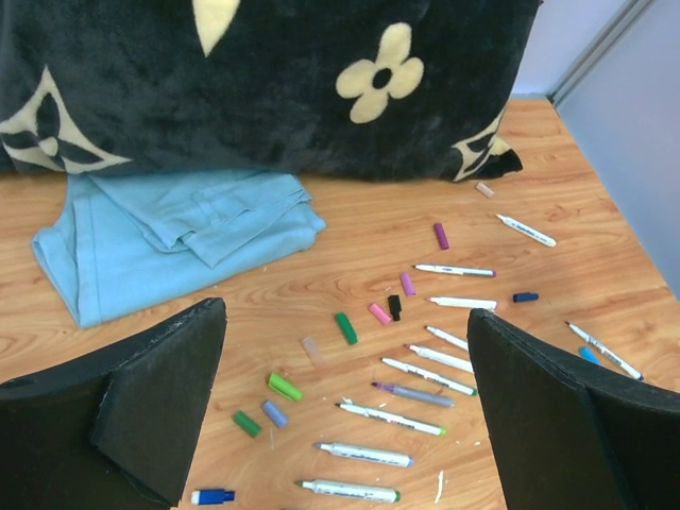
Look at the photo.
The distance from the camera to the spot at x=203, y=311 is 13cm.
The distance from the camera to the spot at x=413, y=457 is 47cm.
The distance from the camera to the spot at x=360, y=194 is 63cm.
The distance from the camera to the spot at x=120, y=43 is 35cm.
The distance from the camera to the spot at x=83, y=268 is 44cm.
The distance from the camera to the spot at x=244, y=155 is 48cm.
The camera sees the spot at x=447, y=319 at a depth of 57cm.
